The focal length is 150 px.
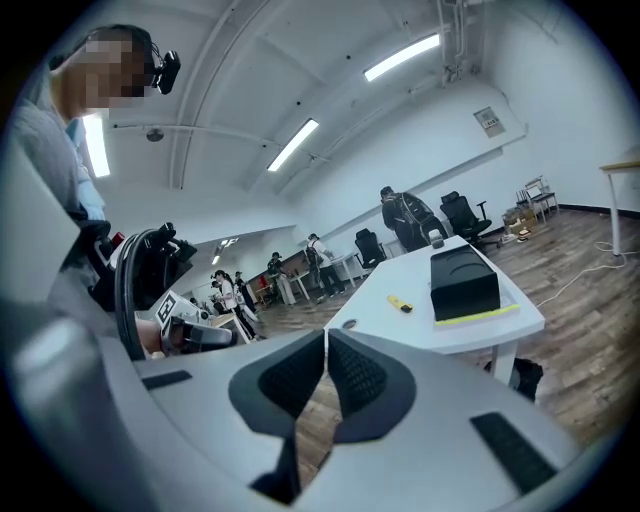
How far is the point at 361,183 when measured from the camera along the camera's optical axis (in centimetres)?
311.6

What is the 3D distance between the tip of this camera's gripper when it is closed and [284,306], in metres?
4.557

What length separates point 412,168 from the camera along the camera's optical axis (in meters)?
2.505

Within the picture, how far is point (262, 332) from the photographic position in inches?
111.48

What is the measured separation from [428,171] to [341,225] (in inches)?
88.46

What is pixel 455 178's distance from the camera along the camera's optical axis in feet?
6.979

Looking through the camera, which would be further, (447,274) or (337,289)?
(337,289)

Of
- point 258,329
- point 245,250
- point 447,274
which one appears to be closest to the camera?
point 447,274

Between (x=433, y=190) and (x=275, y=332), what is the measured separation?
4.107m

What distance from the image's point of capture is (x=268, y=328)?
2947 millimetres

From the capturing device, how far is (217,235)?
248.0 centimetres

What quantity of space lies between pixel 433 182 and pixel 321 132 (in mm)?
2430

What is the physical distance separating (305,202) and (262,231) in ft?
4.706

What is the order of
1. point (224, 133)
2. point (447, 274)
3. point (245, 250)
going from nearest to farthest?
point (447, 274) < point (224, 133) < point (245, 250)

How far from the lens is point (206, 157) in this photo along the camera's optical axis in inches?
79.27

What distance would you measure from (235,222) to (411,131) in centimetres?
406.1

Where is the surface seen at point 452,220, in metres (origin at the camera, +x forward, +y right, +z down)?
(2.044, 2.161, -0.571)

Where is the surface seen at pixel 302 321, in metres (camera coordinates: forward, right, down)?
(2.637, -0.396, 1.246)

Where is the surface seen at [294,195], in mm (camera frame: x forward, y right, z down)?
(4126, -846, -1700)

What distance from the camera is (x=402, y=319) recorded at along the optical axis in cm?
36.5

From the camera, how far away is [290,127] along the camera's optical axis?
219.5 centimetres

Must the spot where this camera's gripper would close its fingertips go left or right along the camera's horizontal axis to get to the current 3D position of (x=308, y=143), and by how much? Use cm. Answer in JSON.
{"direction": "left", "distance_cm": 31.6}

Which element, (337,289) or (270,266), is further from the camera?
(270,266)

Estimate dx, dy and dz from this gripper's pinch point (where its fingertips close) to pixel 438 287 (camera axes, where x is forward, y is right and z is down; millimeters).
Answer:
(155, 242, 15)

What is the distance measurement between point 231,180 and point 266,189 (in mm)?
995

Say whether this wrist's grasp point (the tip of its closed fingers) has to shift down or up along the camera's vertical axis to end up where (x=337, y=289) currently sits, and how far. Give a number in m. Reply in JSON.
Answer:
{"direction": "down", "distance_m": 0.759}

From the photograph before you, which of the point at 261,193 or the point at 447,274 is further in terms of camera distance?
the point at 261,193
